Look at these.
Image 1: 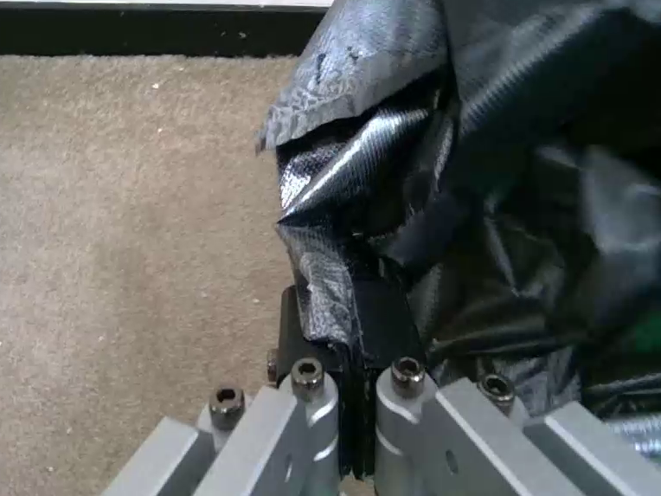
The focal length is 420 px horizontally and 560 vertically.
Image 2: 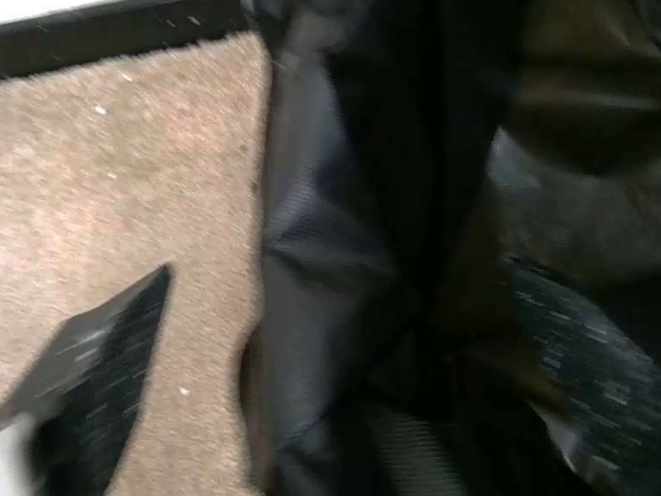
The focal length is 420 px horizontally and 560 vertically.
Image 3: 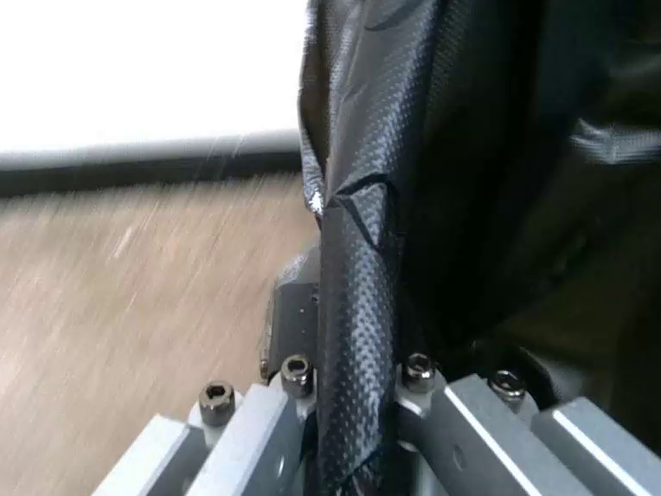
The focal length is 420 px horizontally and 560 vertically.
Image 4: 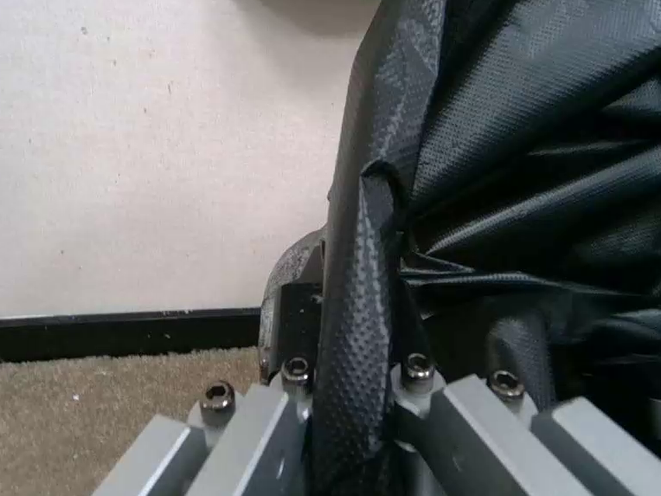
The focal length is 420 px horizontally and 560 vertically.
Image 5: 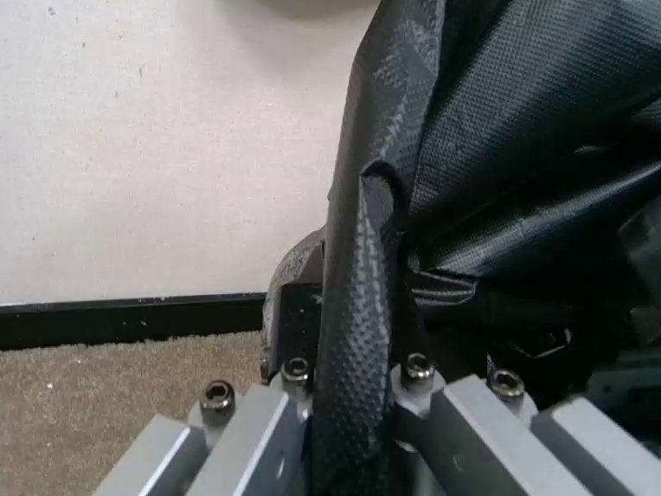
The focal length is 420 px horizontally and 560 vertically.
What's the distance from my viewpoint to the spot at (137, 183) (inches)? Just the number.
18.5
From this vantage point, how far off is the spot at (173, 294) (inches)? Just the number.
22.1
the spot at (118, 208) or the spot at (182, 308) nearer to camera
spot at (118, 208)
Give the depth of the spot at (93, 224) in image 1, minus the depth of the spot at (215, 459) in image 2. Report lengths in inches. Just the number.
2.4
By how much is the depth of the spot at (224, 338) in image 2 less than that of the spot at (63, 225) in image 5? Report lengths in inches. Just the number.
3.9
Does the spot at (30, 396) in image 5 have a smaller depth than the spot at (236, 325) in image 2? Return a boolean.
false
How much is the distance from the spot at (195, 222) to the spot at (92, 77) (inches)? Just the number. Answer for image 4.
6.4
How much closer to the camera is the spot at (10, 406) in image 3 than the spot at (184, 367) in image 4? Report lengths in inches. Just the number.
8.4
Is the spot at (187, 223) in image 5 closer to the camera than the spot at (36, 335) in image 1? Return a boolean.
false
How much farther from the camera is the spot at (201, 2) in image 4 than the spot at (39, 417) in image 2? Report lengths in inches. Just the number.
12.6
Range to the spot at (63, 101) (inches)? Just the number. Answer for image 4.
15.6
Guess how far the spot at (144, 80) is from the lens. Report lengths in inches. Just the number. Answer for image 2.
17.3
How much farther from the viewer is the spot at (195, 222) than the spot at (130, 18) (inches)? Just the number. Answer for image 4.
4.8
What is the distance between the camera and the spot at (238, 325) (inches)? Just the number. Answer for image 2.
14.6
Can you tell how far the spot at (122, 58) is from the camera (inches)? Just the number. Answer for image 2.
17.5
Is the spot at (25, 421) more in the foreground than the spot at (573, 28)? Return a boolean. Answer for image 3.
false
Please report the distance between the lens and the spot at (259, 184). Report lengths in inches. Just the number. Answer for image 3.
19.9
